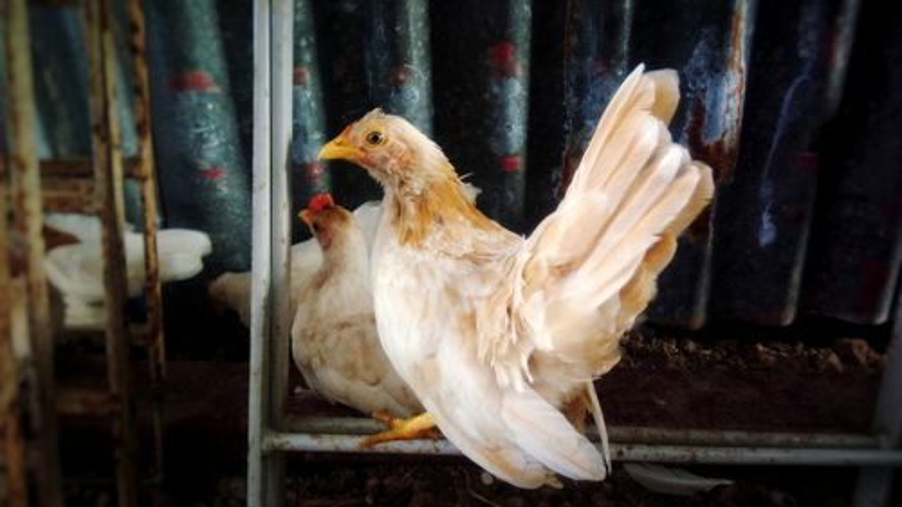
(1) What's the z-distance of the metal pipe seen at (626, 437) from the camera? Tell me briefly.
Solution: Around 26.3 inches.
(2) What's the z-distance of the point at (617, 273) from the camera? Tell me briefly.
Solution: Around 18.9 inches.
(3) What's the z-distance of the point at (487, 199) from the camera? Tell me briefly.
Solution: Around 31.1 inches.
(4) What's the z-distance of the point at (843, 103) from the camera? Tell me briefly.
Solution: Around 30.2 inches.
